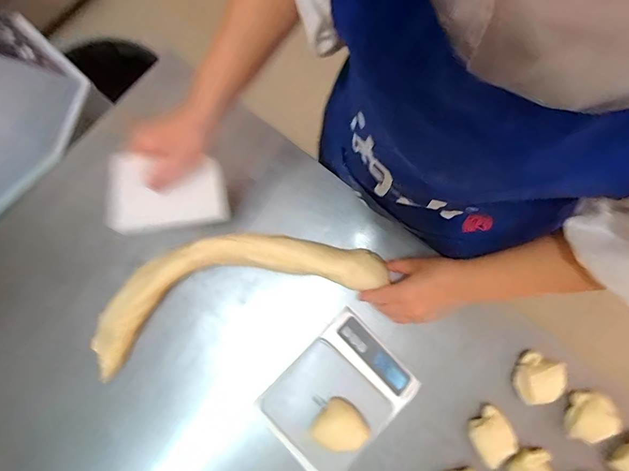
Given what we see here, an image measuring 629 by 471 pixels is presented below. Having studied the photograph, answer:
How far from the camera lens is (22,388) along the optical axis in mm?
635

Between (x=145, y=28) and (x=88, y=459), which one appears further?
(x=145, y=28)

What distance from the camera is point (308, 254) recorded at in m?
0.51

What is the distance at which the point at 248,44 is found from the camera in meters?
0.42

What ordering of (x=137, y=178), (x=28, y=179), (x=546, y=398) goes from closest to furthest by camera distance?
1. (x=137, y=178)
2. (x=546, y=398)
3. (x=28, y=179)

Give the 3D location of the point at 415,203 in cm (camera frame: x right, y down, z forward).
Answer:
(10.9, -3.5, 39.4)

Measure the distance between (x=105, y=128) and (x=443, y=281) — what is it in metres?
0.57

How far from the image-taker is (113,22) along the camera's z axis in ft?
5.43

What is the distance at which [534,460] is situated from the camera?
47.7cm

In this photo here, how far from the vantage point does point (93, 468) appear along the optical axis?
0.67 metres

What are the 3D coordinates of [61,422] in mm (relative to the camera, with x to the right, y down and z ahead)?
(-432, 323, 664)

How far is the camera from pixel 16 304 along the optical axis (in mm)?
619

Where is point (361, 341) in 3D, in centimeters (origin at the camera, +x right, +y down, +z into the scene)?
(6.8, 14.9, 52.0)

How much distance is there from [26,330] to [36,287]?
0.239ft

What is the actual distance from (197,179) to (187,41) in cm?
187.2

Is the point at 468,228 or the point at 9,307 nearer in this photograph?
the point at 468,228

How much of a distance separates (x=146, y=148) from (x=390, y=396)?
0.44 metres

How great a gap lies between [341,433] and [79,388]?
0.49 metres

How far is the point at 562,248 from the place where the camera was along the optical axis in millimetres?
364

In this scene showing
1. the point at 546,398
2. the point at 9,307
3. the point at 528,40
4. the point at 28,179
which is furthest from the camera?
the point at 28,179

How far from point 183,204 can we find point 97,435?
1.623 feet

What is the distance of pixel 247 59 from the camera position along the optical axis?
0.42 meters

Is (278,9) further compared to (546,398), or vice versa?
(546,398)
